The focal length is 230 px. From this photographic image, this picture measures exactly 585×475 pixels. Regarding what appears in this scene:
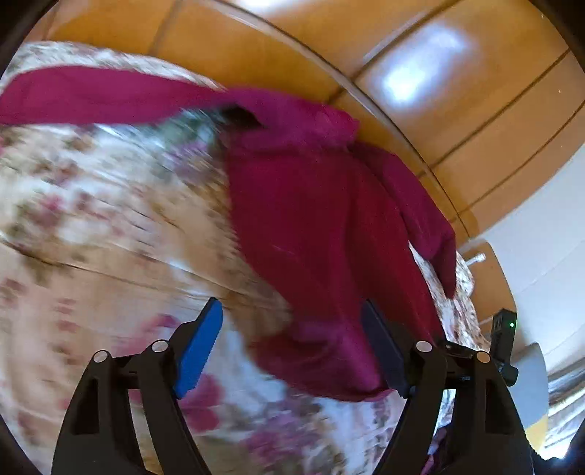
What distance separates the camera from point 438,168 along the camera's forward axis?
0.577 meters

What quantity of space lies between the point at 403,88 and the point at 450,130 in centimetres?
21.2

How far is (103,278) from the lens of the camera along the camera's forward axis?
0.092m

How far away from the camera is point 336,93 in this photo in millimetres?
399

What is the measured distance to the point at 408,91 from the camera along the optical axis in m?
0.381

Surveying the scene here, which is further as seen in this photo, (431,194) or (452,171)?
(431,194)

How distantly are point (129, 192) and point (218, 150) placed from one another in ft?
0.367

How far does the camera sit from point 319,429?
120mm

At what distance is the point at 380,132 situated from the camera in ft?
1.582

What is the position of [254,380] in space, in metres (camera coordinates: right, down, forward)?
(-0.023, 0.084, 0.121)

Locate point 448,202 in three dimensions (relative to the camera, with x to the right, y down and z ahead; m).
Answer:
(0.611, -0.163, 0.716)

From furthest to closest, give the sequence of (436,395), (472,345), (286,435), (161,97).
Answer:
(472,345) > (161,97) > (286,435) > (436,395)

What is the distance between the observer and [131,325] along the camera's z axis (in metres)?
0.091

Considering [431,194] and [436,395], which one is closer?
[436,395]

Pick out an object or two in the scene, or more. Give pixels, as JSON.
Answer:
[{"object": "dark red knitted sweater", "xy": [311, 219]}, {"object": "floral bedspread", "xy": [91, 219]}, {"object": "small wooden board", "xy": [490, 278]}]

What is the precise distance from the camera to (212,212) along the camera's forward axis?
17.1cm

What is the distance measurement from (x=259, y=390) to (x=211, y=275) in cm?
8.1

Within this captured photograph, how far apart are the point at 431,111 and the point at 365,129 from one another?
0.194 meters
